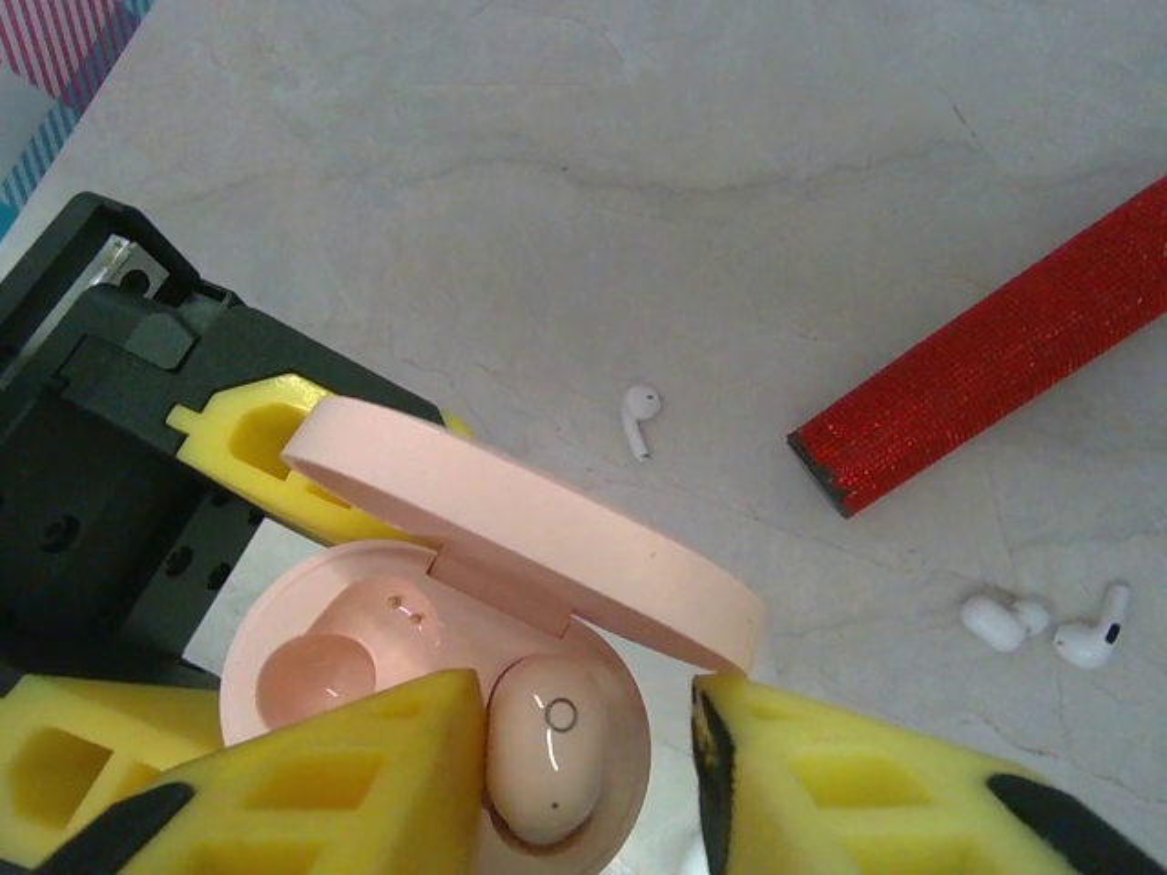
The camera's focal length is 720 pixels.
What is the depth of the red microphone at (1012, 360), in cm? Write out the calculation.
Actual size ~ 3.9 cm
Edges: (974, 304), (1036, 396)
Size in pixels = sqrt((1036 - 974)**2 + (396 - 304)**2) = 111 px
Depth = focal length * actual size / size in pixels = 720 * 3.9 / 111 = 25.3 cm
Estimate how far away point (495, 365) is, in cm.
35.1
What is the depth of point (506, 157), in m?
0.37
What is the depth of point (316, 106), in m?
0.43
